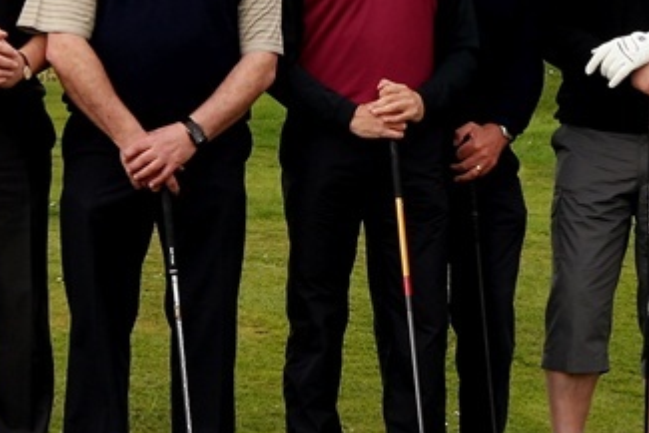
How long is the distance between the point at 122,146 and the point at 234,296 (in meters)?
0.69

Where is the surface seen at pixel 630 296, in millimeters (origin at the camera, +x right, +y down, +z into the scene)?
(1814, 473, 11274)

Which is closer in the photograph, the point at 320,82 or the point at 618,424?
the point at 320,82

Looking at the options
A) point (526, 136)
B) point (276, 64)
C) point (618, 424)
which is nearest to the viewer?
point (276, 64)

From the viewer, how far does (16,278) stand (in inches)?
249

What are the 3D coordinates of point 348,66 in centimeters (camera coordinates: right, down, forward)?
(8, -50, 632)

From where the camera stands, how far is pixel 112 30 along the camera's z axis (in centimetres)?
610

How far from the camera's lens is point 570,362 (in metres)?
6.69

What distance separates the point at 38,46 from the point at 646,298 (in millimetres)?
2252

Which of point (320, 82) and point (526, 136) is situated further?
point (526, 136)

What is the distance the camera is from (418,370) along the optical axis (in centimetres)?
638

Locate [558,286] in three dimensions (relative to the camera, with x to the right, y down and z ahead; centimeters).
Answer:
(83, 25, 678)

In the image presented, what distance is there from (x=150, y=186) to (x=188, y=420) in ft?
2.53

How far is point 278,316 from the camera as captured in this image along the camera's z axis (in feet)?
34.0

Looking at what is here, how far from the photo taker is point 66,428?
20.7 feet

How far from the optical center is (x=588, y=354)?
6.66 m

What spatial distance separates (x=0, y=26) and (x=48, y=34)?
0.83 feet

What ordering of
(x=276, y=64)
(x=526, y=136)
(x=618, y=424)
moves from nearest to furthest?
(x=276, y=64) → (x=618, y=424) → (x=526, y=136)

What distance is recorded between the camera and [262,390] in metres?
8.68

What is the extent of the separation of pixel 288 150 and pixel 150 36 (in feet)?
2.21

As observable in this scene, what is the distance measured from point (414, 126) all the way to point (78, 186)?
1144mm

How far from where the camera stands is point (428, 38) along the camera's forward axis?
643 cm

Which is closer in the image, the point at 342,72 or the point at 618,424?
the point at 342,72
